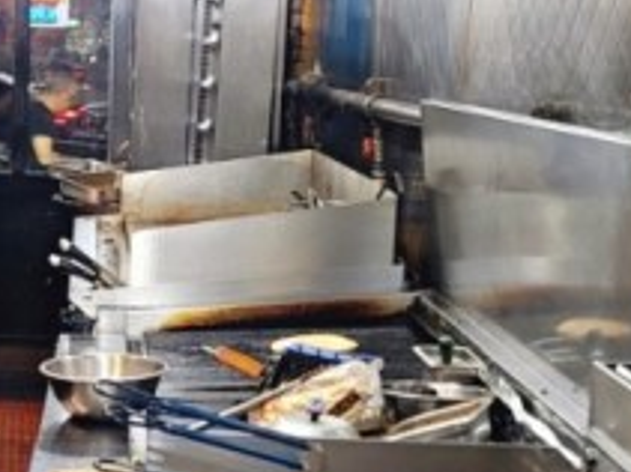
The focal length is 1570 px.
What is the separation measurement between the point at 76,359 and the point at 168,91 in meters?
4.53

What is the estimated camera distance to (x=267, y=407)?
10.5 feet

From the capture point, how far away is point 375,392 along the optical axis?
3178mm

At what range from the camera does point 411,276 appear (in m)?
4.75

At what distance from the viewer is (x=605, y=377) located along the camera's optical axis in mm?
2372

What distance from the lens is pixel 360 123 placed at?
6.24 meters

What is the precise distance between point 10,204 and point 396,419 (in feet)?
17.7

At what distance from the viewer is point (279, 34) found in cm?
793

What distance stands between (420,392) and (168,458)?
0.62 meters

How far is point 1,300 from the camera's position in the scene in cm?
831

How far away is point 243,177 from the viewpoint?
6316 millimetres

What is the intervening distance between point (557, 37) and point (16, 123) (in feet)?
16.9

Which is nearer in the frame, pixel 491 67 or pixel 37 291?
pixel 491 67

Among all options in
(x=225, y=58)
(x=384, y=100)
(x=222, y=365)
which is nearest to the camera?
(x=222, y=365)

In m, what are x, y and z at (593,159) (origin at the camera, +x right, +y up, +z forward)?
(0.47, 0.13, 2.75)

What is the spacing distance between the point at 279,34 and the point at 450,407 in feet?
16.5

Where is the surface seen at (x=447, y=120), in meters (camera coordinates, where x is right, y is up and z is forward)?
(0.32, 0.29, 3.99)

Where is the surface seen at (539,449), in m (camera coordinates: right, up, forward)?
(0.37, -0.35, 2.61)

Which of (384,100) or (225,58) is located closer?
(384,100)

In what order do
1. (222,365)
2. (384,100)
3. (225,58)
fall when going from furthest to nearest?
(225,58) → (384,100) → (222,365)

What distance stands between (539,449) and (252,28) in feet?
18.1

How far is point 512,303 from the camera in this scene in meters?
3.46

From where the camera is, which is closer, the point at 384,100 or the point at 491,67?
the point at 491,67
